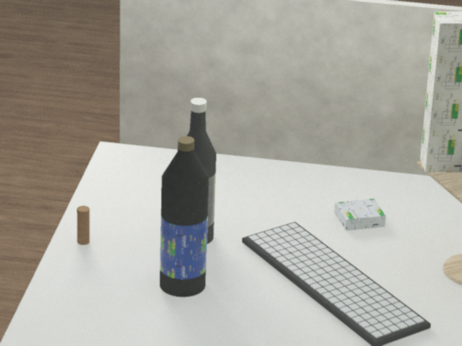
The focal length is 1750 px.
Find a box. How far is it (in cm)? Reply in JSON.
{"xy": [359, 214], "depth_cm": 354.0}
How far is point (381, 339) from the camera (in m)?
3.163
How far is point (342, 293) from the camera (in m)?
3.296
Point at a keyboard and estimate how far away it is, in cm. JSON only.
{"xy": [336, 284], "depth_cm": 331.9}
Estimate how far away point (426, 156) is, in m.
3.277
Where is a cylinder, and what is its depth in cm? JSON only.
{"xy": [83, 225], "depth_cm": 342.6}
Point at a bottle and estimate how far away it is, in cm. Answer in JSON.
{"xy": [183, 223], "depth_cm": 321.5}
